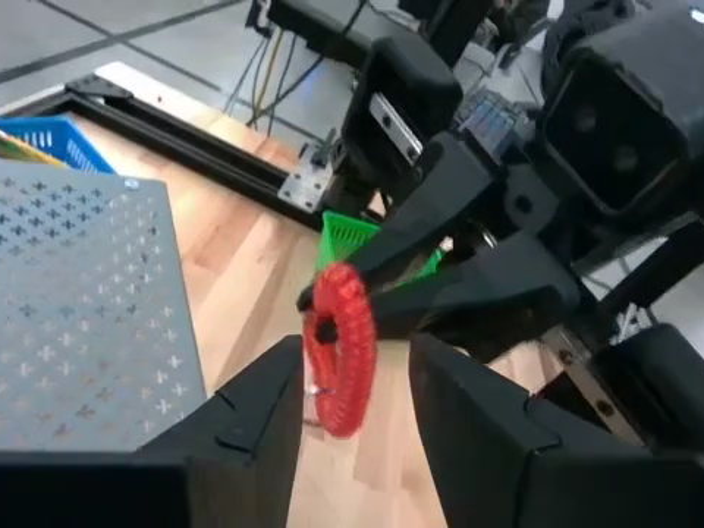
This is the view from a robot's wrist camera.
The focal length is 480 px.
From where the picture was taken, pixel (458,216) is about 6.4 inches away.
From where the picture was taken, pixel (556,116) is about 6.5 inches away.
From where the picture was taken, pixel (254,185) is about 22.9 inches away.
